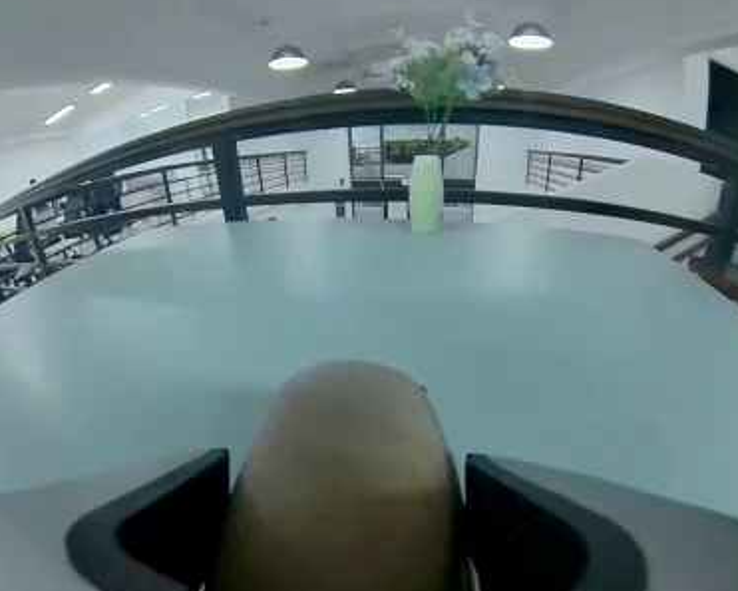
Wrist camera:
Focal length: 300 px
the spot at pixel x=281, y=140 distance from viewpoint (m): 5.99
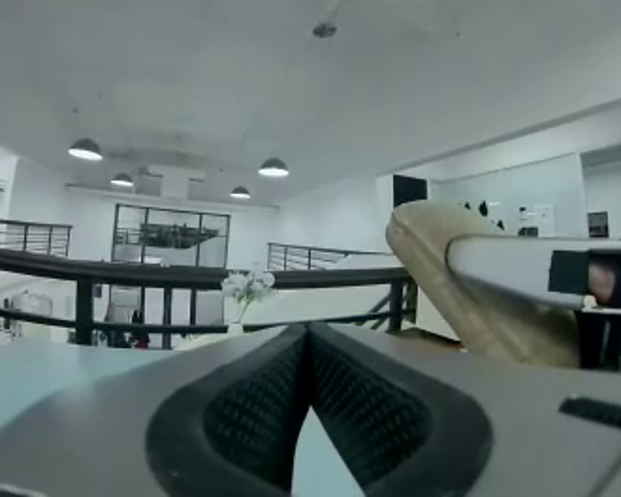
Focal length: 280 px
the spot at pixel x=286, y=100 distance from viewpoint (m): 3.79
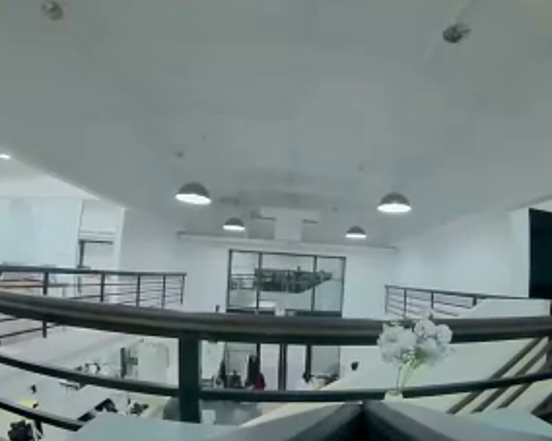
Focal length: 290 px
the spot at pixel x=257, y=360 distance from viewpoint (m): 6.61
